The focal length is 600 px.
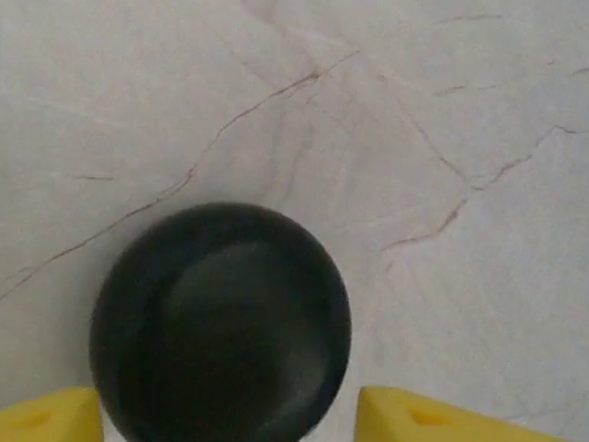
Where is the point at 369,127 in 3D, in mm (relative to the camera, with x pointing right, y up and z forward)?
(17, 21, 140)

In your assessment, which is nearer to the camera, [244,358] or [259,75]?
[244,358]

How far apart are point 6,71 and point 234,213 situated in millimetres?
46

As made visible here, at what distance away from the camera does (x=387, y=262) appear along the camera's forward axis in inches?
5.78

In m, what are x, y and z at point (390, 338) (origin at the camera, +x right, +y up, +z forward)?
(0.023, -0.028, 0.150)

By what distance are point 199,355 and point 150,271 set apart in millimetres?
16

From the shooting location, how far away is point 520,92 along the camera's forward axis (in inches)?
6.58

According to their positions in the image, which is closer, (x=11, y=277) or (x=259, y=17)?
(x=11, y=277)

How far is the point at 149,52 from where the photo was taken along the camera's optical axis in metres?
0.109

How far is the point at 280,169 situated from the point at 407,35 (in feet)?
0.153

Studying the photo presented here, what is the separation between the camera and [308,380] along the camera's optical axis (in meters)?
0.107

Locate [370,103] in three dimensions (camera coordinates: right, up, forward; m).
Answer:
(0.017, 0.027, 0.139)

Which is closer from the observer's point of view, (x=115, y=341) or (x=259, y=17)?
(x=115, y=341)

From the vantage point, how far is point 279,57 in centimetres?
12.5

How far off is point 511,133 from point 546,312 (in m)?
0.054

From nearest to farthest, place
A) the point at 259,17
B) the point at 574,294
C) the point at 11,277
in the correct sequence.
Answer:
the point at 11,277 < the point at 259,17 < the point at 574,294

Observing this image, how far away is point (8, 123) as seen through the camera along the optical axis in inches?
3.80

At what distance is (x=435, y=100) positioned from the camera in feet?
0.492

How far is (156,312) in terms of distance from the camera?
9.4cm

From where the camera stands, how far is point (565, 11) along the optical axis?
174 mm

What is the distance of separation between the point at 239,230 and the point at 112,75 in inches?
1.45

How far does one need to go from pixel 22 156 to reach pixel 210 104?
3.7cm

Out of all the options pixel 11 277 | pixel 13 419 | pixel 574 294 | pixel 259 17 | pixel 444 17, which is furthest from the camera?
pixel 574 294
